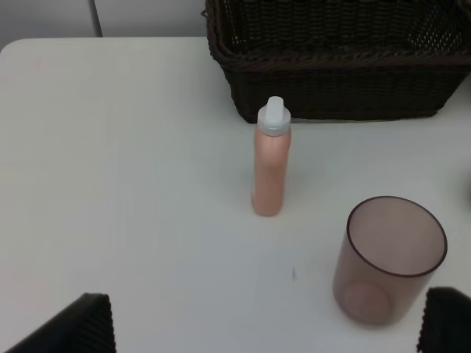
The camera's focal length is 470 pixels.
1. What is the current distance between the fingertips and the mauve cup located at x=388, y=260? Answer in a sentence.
The separation between the fingertips and the mauve cup located at x=388, y=260 measures 29.9 cm.
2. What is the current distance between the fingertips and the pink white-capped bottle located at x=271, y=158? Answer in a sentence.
The separation between the fingertips and the pink white-capped bottle located at x=271, y=158 measures 29.3 cm.
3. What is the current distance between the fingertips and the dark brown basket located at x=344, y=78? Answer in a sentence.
The separation between the fingertips and the dark brown basket located at x=344, y=78 measures 41.2 cm.
